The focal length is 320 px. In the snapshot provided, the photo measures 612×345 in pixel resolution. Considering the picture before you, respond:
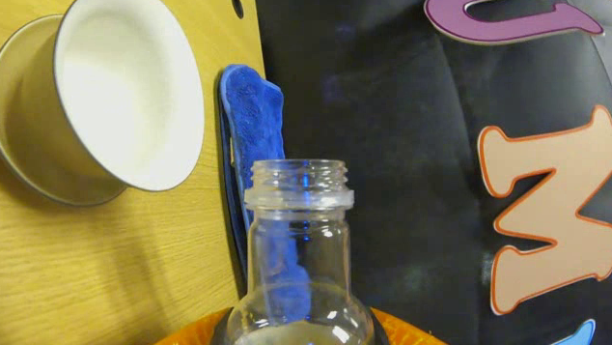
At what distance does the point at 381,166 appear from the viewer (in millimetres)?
545

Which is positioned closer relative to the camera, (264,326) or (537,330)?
(264,326)

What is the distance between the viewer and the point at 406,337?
107 millimetres

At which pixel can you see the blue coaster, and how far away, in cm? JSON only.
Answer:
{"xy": [251, 109], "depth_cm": 39.1}

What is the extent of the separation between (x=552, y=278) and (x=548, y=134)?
12.76 inches

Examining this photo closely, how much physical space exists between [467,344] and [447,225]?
11.64 inches

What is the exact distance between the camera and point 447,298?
19.51 inches

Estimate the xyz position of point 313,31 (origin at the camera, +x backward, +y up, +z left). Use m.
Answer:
(-0.578, 0.330, -0.015)

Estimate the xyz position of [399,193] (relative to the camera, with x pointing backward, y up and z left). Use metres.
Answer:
(-0.534, -0.043, -0.167)

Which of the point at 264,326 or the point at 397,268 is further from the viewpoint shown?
the point at 397,268

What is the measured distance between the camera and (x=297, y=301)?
10.7 cm

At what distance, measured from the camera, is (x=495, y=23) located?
1.462 feet

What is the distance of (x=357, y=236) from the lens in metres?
0.550

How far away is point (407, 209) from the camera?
0.528m

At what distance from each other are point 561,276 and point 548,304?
2.85 inches

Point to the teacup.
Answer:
(100, 91)

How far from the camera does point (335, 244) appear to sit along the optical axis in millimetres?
113

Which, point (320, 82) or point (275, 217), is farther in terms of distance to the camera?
point (320, 82)

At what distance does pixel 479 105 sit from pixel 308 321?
0.550m
